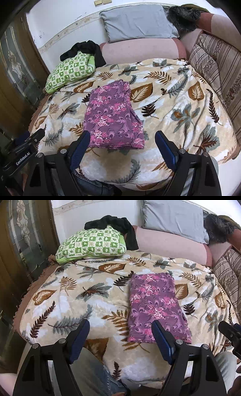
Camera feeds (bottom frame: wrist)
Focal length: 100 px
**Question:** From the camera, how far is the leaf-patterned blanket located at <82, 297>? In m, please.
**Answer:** 0.421

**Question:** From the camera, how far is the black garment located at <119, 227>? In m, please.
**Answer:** 0.628

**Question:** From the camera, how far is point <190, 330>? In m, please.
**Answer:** 0.307

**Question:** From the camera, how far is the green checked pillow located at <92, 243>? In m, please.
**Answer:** 0.556

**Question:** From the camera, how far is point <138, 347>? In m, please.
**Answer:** 0.284

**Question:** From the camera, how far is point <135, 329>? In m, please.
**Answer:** 0.286

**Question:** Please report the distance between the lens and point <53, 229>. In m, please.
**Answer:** 0.762

